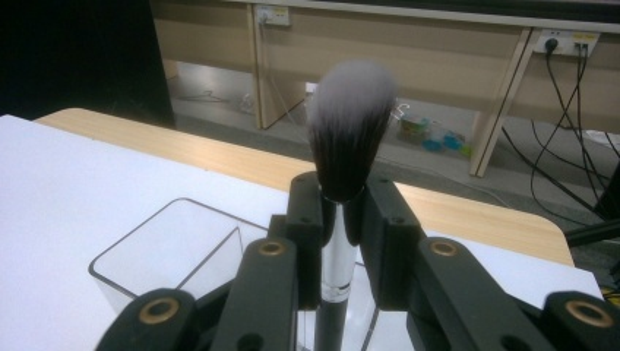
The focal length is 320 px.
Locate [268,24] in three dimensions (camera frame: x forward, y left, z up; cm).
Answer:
(149.1, 19.6, 71.4)

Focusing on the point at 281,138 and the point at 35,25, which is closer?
the point at 35,25

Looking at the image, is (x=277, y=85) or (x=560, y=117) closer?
(x=560, y=117)

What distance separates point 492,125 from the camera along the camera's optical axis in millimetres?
1359

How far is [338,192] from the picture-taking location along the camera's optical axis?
0.07 metres

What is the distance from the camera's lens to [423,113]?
1.86m

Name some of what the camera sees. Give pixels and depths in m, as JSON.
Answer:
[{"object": "makeup brush", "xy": [350, 125], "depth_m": 0.064}]

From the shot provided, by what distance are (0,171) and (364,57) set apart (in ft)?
4.32

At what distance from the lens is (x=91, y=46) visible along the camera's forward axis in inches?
48.59

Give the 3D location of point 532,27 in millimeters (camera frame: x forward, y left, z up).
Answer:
(1111, -785, 524)

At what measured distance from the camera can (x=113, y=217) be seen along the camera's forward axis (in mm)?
320

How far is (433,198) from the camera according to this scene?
14.78 inches

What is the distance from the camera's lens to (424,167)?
161.8 cm

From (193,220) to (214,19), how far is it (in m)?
1.66

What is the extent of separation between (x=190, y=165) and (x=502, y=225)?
36.8cm

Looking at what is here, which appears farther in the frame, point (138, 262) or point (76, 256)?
point (76, 256)

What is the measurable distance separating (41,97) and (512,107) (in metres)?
1.73

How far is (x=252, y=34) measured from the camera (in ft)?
5.05
